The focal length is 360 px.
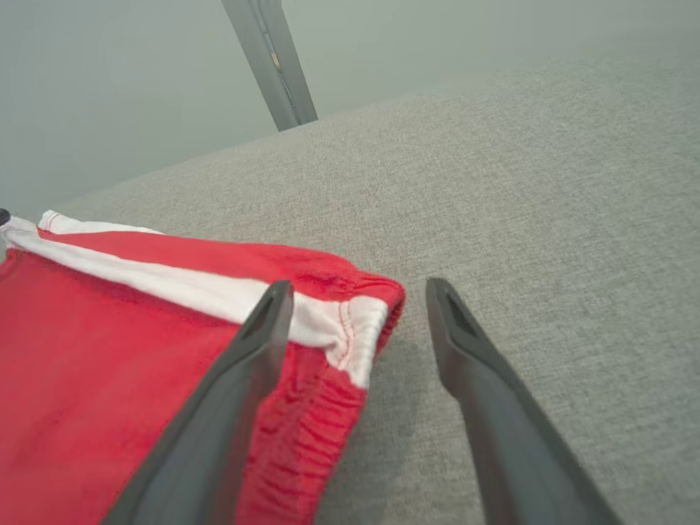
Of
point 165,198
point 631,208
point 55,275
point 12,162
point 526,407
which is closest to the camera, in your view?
point 526,407

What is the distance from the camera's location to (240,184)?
0.855 ft

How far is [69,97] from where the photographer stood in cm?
54.9

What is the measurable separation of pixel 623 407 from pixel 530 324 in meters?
0.037

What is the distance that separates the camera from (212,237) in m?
0.217

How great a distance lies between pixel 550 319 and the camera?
0.133 meters

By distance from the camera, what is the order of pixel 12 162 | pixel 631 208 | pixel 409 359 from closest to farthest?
pixel 409 359 < pixel 631 208 < pixel 12 162

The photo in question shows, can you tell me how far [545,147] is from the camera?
202 mm

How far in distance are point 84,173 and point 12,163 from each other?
4.77 inches

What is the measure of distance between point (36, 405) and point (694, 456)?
24.3cm

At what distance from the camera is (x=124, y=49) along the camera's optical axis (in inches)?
20.31

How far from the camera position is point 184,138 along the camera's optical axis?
61.6cm

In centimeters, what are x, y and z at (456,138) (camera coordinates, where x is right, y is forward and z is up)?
(6.9, 23.1, 7.9)

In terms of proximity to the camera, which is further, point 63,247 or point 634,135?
point 63,247

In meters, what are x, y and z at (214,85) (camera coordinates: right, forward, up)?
(-0.216, 0.564, 0.281)

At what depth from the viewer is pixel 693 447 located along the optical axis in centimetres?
9.9

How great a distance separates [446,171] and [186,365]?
167mm

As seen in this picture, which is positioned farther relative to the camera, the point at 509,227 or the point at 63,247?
the point at 63,247

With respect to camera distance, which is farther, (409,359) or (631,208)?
(631,208)

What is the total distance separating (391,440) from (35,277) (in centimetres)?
25.4

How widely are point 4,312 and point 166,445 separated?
23.4cm

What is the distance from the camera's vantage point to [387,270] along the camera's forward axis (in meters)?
0.166

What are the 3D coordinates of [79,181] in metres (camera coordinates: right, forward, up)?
(-0.500, 0.647, 0.149)
